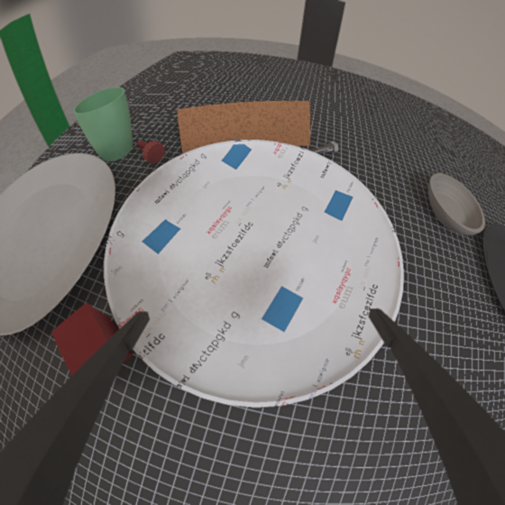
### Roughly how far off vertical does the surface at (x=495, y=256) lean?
90°.

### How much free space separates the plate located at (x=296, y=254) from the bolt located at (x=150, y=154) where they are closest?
2.9 centimetres.

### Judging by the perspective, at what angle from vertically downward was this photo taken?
30°.

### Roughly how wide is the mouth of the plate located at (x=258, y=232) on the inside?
23.7 centimetres.

